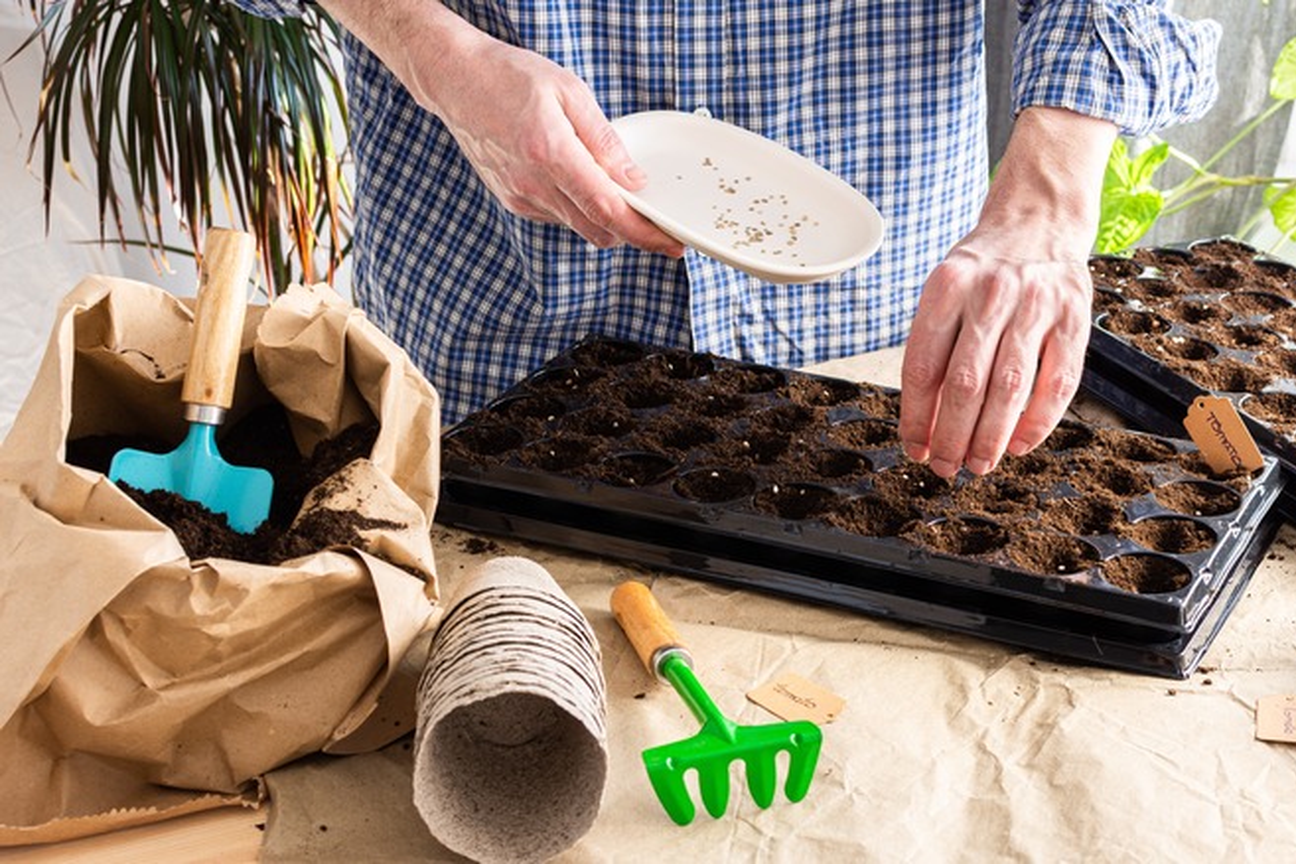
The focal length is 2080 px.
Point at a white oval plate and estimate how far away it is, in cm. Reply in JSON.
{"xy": [746, 198], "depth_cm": 127.0}
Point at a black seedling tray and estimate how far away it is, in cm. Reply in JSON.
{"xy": [859, 505], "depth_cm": 117.4}
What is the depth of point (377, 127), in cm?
138.4
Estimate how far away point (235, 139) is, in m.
1.776
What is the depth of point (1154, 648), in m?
1.100
